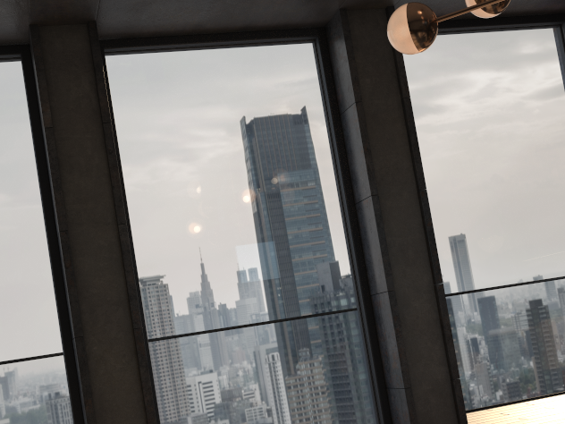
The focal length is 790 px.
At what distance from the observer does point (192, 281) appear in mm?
4829

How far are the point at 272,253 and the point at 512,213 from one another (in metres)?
1.77

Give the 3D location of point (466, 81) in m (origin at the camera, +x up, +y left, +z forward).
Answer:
(0.89, -1.26, 5.70)

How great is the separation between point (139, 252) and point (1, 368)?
1.06m

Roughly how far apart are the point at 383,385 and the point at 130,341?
1690 millimetres

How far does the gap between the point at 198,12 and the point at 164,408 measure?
237 centimetres

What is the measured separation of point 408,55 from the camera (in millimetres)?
5605

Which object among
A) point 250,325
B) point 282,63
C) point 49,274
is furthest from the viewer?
point 282,63

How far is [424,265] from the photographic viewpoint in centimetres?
503

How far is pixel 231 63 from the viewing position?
520 cm

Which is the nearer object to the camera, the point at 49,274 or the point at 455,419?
the point at 49,274

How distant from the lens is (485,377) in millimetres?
5305

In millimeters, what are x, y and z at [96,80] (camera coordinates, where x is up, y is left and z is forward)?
(759, 1072, 4593)

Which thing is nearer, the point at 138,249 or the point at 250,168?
the point at 138,249

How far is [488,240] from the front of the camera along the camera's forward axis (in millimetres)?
5513

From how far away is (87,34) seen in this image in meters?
4.66

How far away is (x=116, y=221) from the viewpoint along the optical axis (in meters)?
4.49

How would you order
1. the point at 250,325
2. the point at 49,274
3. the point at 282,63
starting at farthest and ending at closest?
the point at 282,63
the point at 250,325
the point at 49,274

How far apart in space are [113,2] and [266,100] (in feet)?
3.94

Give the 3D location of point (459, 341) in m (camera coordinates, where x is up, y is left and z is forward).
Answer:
(-0.86, -1.18, 5.30)

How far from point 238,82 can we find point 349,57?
0.72 metres

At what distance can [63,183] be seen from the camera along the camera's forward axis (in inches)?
175

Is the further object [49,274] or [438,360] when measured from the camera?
[438,360]
